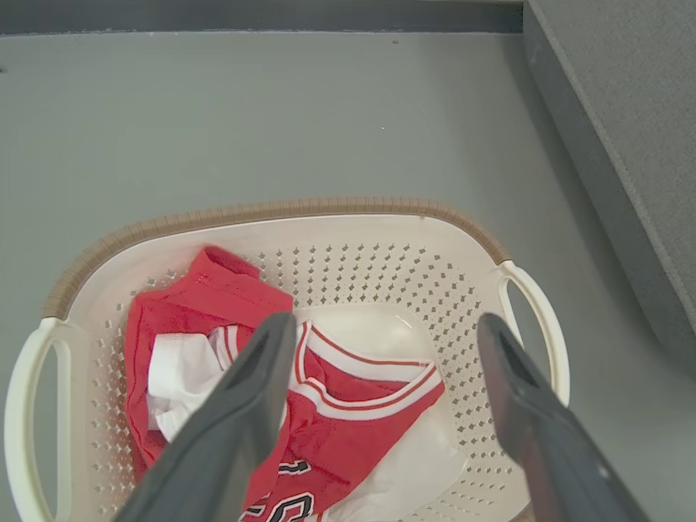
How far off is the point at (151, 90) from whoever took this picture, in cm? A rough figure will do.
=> about 52 cm
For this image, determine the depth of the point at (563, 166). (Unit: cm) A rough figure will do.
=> about 58 cm
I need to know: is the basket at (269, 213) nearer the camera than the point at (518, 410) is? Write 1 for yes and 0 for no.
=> 0
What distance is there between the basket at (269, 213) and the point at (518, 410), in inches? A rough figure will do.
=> about 10 in
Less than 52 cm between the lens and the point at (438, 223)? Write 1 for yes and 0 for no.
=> 1
